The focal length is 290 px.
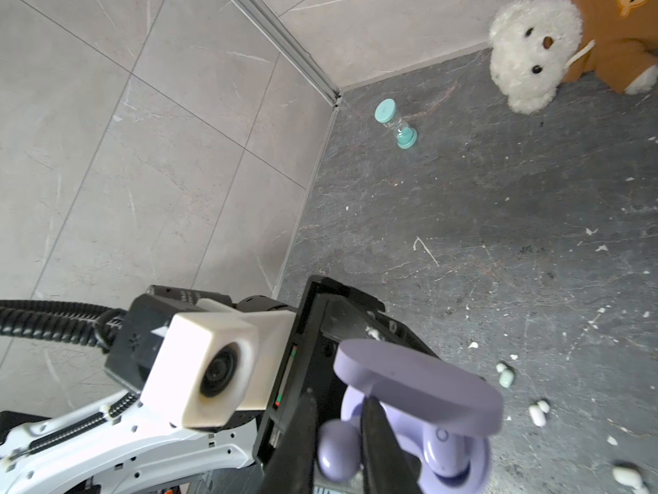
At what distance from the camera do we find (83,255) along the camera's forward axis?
0.562 m

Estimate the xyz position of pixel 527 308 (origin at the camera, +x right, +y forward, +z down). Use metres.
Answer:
(0.273, 0.392, 0.079)

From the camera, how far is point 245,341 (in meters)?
0.117

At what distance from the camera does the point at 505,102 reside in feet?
1.633

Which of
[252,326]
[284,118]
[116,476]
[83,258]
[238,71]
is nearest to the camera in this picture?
[252,326]

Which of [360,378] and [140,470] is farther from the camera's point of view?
[140,470]

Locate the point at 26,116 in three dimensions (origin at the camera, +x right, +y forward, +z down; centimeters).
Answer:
(-48.9, 49.2, -20.0)

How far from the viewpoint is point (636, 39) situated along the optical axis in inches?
13.83

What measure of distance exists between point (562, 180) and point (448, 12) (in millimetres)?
381

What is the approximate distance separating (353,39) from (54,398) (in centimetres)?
93.2

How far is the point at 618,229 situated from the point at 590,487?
277 millimetres

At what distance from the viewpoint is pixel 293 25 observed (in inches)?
28.91

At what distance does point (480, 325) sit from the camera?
425 millimetres

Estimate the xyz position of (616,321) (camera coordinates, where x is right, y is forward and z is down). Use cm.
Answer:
(33.6, 33.0, 8.1)

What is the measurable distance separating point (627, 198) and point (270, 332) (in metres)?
0.462

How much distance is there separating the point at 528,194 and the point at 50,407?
89.1 centimetres

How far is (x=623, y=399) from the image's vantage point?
31.0 cm

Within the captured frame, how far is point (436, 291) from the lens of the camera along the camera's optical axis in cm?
48.4

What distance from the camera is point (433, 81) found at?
2.035 feet

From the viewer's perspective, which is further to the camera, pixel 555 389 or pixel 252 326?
pixel 555 389

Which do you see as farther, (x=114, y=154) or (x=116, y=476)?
(x=114, y=154)

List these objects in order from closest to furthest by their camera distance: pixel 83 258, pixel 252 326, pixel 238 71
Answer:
pixel 252 326 → pixel 83 258 → pixel 238 71

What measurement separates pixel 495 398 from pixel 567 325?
0.364 m
